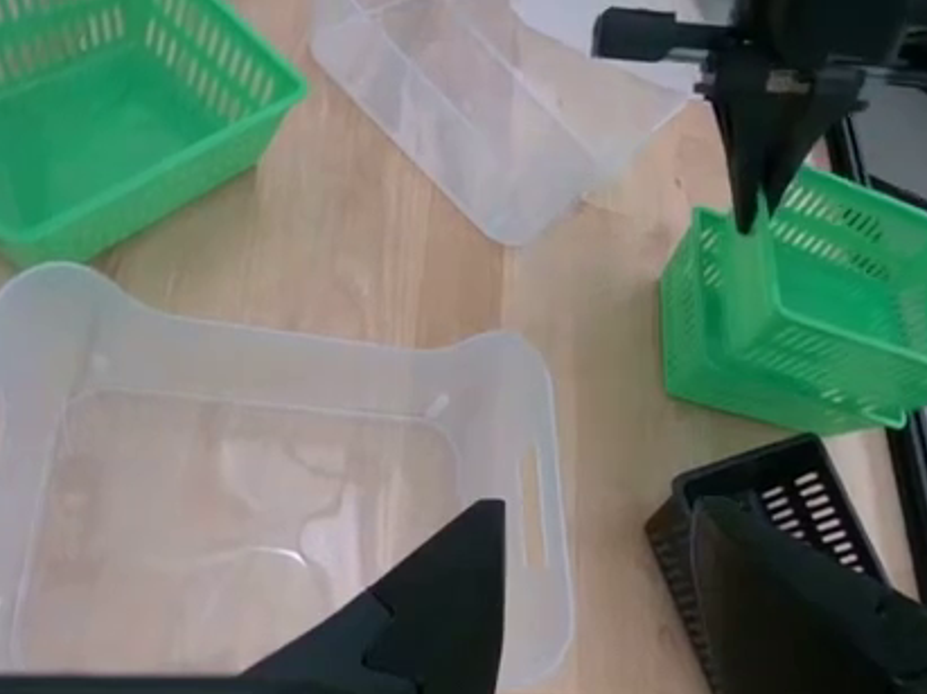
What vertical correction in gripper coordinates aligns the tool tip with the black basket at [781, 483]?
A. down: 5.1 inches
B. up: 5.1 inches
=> A
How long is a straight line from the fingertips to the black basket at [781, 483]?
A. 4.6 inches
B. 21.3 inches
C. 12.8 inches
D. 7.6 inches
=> C
